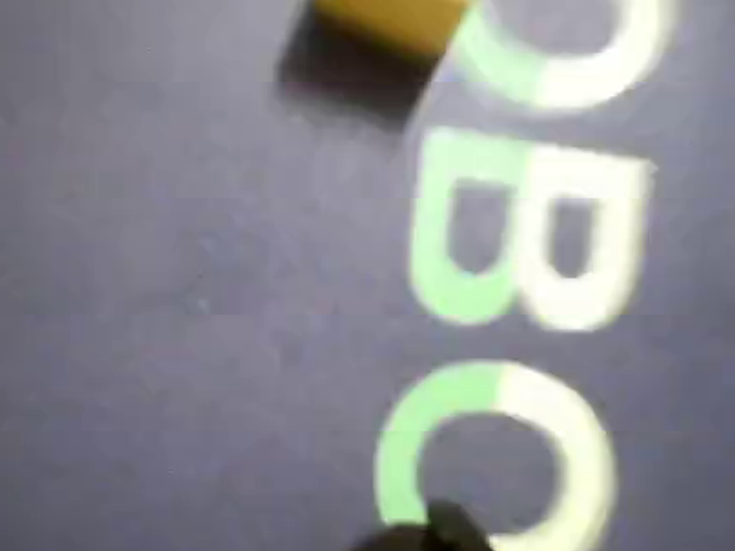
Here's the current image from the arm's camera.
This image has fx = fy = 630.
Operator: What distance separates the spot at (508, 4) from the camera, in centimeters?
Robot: 12.4
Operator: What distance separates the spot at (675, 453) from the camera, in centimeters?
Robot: 12.7
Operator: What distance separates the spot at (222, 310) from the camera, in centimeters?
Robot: 11.6
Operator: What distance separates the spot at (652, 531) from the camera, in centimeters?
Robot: 12.6
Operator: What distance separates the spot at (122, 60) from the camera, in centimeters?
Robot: 11.5
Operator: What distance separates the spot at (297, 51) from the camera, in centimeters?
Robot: 11.9
